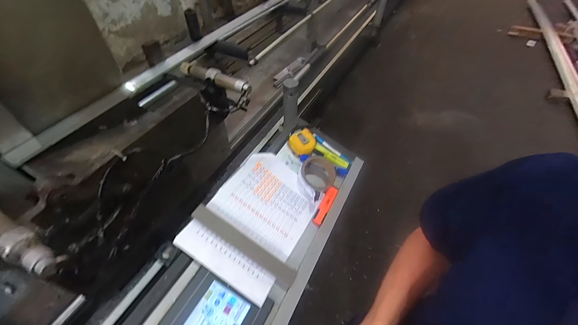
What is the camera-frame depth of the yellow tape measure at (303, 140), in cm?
72.7
